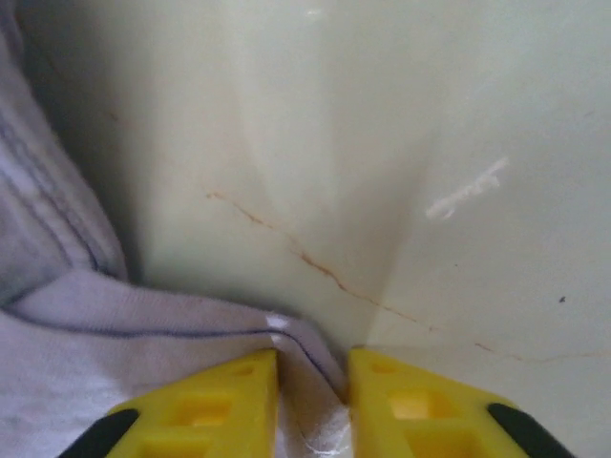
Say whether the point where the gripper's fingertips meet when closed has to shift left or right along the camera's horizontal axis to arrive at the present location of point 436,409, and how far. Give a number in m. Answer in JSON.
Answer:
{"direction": "right", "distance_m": 0.022}

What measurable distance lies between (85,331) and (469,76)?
88 mm

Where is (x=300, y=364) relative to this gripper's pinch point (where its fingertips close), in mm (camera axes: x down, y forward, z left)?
(-5, -10, 3)

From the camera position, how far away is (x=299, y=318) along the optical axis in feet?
0.290

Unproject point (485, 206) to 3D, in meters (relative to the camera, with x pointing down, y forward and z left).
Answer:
(-0.004, 0.077, -0.037)

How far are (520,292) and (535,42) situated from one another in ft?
0.168

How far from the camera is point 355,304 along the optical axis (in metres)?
0.087

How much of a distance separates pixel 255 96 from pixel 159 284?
4.8cm

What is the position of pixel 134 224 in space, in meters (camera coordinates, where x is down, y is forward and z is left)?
(-0.001, 0.082, 0.037)

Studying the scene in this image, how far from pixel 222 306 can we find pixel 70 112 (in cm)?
4.9

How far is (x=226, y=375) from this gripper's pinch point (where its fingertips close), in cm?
2.5

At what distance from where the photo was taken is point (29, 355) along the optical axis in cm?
7.5

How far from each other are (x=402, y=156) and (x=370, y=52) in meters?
0.020

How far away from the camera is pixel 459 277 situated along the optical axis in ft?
0.272

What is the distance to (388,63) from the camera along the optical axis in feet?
0.221

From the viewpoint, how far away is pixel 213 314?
0.253 ft

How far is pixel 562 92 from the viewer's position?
0.068m

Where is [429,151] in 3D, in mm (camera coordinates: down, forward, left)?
(-15, 73, -24)

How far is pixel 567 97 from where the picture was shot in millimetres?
68

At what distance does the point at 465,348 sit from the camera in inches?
3.54
